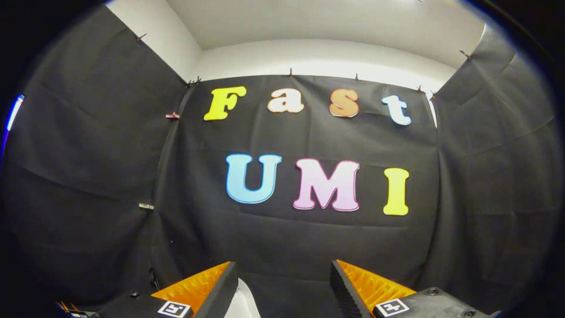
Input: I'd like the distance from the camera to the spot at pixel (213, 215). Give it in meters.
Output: Approximately 0.962 meters.
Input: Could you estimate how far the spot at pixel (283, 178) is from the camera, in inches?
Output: Approximately 41.0 inches.
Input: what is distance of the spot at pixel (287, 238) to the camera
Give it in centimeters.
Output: Approximately 89.6 centimeters.
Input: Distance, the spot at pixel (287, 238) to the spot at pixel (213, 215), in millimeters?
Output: Approximately 422 millimeters.
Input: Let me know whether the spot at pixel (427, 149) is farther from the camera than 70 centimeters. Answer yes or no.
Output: Yes.
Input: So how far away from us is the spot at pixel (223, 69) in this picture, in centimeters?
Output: Approximately 225.6 centimeters.
